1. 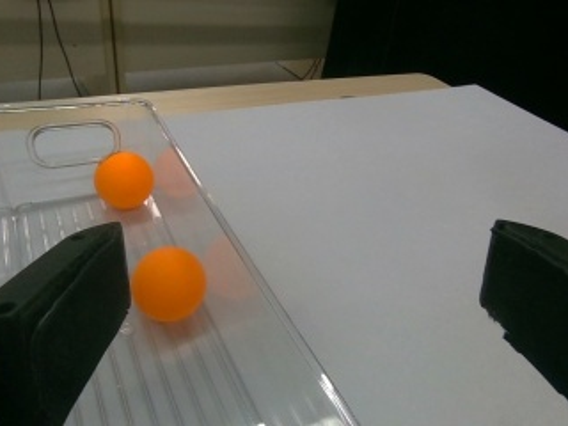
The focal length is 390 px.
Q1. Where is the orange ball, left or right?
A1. left

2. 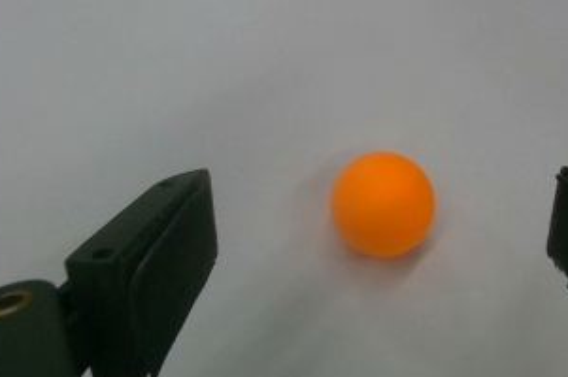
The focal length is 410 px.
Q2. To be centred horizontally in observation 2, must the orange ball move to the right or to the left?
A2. left

